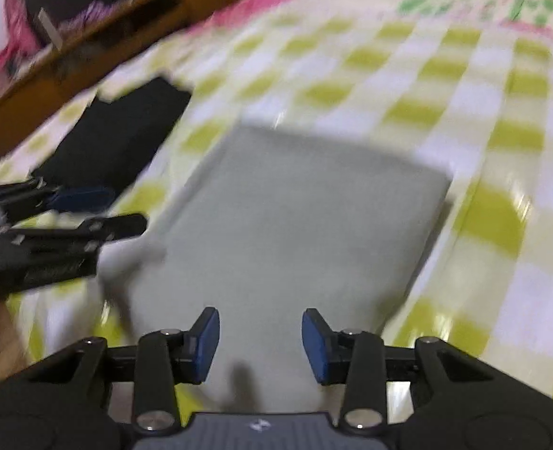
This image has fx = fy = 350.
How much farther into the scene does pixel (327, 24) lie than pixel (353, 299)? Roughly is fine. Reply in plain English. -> Depth difference is 357mm.
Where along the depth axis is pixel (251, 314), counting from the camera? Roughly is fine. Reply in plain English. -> About 208mm from the camera.
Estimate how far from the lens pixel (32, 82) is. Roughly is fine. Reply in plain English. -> It's 1031mm away.
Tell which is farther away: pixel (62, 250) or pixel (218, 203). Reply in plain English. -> Pixel (218, 203) is the farther one.
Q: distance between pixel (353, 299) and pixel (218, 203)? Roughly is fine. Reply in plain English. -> approx 134mm
